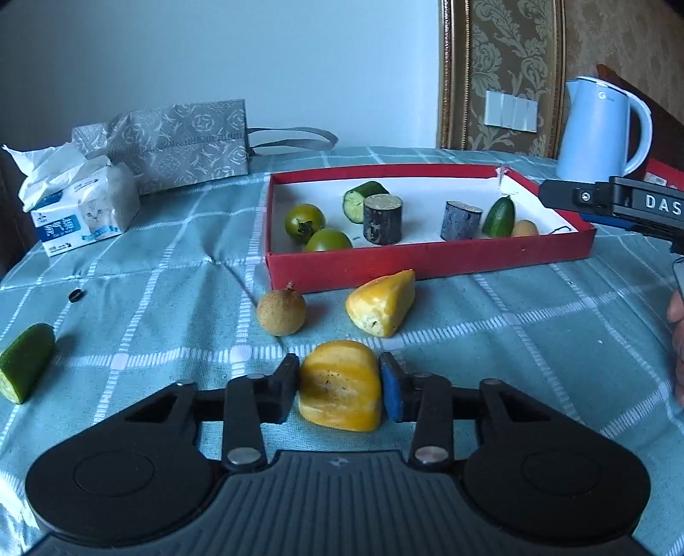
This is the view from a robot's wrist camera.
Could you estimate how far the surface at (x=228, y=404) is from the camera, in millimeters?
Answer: ~80 millimeters
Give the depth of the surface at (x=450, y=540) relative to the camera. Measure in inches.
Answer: ~1.5 inches
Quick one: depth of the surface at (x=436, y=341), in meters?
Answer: ~0.186 meters
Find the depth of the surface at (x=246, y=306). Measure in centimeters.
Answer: ~21.2 centimeters
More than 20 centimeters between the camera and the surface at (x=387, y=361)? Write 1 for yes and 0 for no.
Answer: 0
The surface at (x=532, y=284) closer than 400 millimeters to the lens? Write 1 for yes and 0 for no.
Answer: 1
